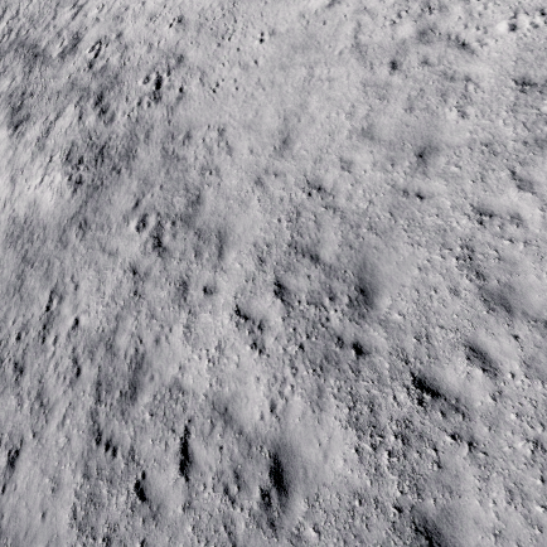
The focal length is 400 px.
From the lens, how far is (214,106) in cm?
1461

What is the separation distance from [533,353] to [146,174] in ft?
39.9

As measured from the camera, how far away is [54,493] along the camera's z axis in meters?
8.80

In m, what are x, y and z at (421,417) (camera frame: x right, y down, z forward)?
(2.50, 2.43, 7.51)

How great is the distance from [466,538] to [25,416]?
9.78 m

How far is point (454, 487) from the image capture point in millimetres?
6869

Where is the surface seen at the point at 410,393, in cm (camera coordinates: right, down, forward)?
(241, 211, 777)

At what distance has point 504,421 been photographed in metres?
7.11

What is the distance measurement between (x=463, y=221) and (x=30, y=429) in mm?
11366

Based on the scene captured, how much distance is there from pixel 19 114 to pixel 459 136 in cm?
2230

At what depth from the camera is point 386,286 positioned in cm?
904

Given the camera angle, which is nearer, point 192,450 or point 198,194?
point 192,450

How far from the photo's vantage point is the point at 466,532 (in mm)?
6551

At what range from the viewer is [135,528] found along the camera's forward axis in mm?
7909

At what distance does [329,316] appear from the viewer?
9.05m

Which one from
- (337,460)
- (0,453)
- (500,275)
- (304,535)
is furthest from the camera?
(0,453)

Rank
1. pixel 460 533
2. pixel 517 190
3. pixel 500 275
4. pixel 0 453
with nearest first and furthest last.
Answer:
1. pixel 460 533
2. pixel 500 275
3. pixel 517 190
4. pixel 0 453

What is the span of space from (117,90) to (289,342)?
15.6m

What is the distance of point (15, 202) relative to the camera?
1611cm

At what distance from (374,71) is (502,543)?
12.0m

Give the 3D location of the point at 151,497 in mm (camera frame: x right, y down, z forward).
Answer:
(-2413, 4305, 8137)

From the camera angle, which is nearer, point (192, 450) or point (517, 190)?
point (192, 450)

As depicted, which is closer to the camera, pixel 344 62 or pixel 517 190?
pixel 517 190
